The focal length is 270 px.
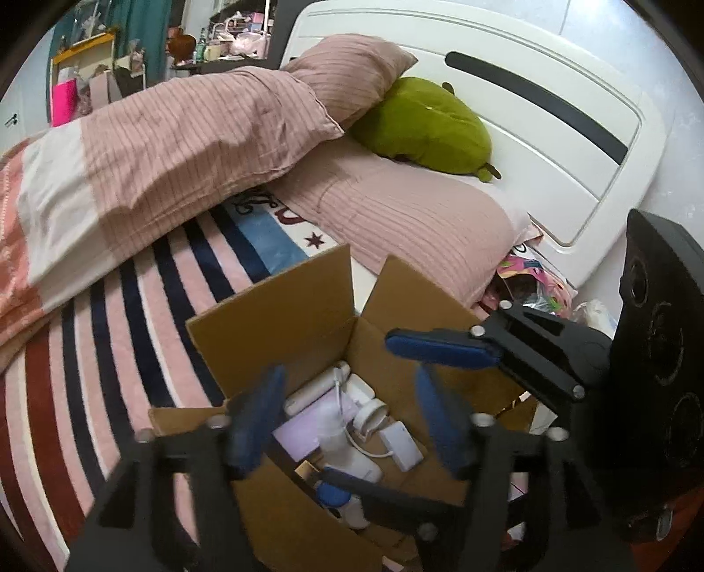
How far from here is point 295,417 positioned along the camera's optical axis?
235 mm

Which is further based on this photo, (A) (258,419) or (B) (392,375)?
(B) (392,375)

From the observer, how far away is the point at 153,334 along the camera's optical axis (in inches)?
11.08

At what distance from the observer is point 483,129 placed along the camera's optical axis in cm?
46.9

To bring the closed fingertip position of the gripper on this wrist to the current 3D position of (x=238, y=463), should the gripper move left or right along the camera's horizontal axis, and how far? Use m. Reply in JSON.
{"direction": "left", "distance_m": 0.033}

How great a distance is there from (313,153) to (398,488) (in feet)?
1.90

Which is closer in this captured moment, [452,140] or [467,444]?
[467,444]

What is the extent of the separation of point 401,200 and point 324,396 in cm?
33.0

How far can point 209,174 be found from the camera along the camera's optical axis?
0.35m

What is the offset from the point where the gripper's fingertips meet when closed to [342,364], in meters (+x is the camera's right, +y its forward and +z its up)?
(-0.009, 0.148, -0.036)

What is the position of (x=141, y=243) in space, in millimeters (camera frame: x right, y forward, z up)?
(-321, 314, 84)

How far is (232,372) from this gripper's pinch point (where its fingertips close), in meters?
0.08

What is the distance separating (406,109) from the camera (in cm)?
46.4

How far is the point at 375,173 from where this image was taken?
492mm

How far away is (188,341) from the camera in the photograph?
0.29 meters

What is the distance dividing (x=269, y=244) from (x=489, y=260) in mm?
357

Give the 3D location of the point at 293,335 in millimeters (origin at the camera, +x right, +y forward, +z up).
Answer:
(-42, 191, -27)

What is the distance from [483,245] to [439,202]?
0.349ft

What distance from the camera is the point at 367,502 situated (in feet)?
0.25

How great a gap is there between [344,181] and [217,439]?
464mm

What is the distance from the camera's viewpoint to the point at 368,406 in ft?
0.81

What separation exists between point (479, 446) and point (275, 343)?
147 mm

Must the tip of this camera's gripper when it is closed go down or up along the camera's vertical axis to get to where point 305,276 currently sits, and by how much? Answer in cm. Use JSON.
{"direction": "up", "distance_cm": 4.9}

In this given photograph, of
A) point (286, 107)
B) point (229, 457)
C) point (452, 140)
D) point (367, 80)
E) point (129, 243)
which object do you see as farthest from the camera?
point (452, 140)

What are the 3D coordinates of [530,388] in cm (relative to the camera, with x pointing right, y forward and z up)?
(8.4, 10.1, -4.2)

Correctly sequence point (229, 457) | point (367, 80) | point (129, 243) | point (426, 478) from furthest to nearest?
point (367, 80) → point (129, 243) → point (426, 478) → point (229, 457)

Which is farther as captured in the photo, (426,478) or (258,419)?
(426,478)
